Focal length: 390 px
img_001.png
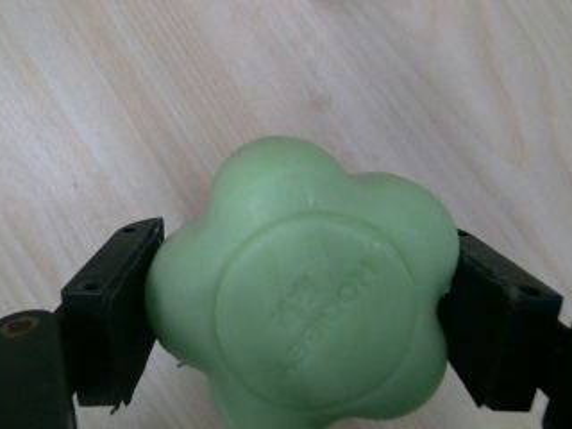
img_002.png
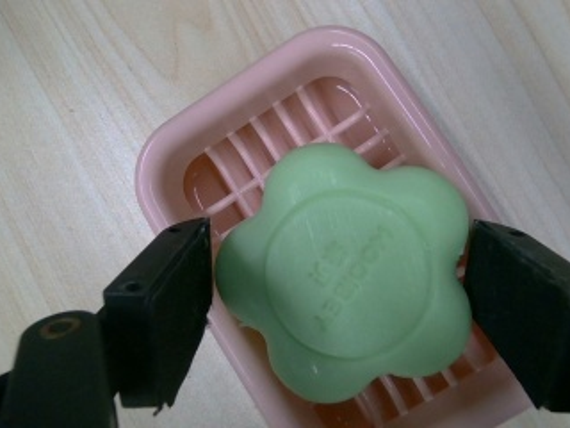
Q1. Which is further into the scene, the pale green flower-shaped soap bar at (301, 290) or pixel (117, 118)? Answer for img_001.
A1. Looks like pixel (117, 118).

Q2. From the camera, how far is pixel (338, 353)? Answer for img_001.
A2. Depth: 0.072 m.

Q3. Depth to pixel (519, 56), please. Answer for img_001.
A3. About 0.153 m from the camera.

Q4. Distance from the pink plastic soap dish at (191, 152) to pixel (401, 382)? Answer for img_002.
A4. Roughly 0.097 m.

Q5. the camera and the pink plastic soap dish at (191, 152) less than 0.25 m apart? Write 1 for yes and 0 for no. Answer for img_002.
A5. 1

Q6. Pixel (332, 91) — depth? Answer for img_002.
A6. Maybe 0.118 m.

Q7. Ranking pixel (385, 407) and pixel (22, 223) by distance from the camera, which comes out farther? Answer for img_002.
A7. The farther one is pixel (22, 223).

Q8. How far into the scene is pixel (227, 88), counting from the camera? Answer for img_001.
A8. Maybe 0.142 m.

